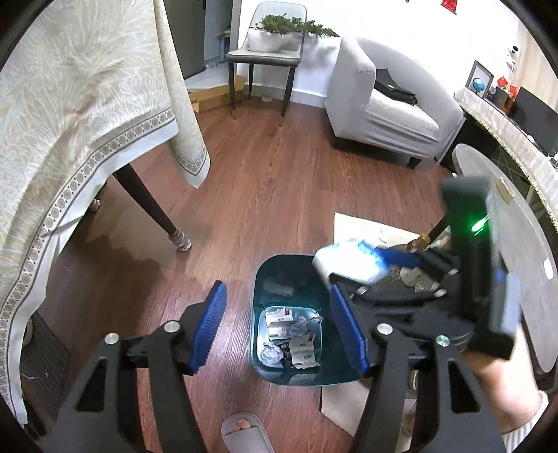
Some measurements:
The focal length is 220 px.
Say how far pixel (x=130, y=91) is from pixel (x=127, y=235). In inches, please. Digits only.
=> 24.8
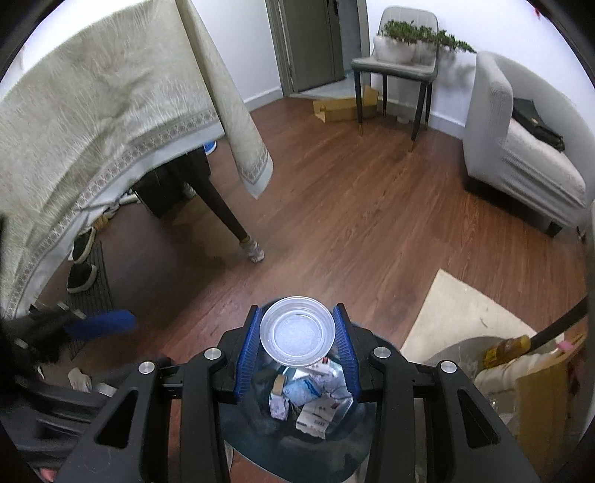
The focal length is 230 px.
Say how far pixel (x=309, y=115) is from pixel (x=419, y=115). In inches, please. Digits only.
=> 31.3
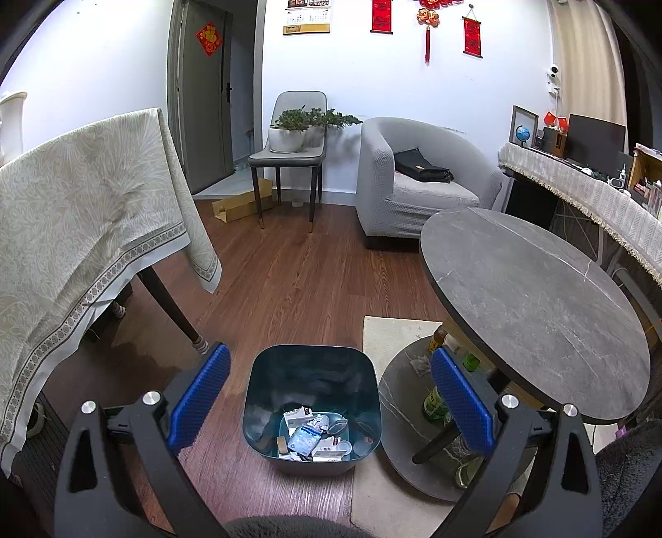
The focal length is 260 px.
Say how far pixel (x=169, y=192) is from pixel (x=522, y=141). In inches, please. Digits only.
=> 78.8
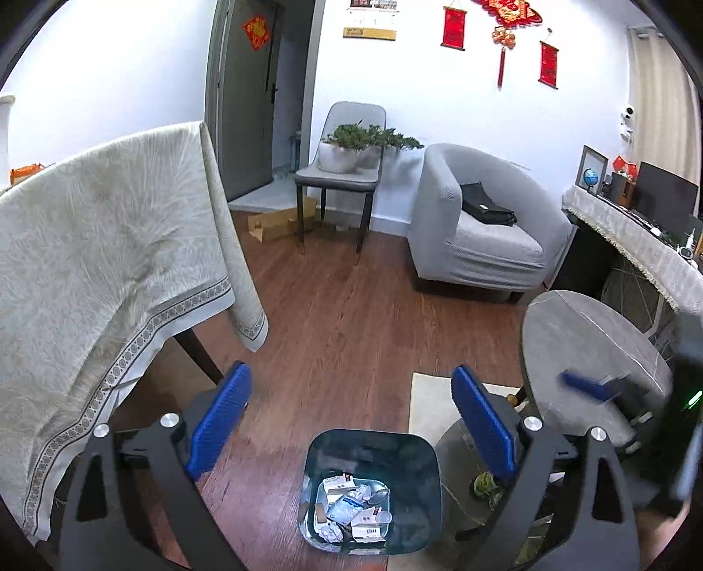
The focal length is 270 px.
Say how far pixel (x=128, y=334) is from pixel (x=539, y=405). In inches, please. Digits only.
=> 18.7
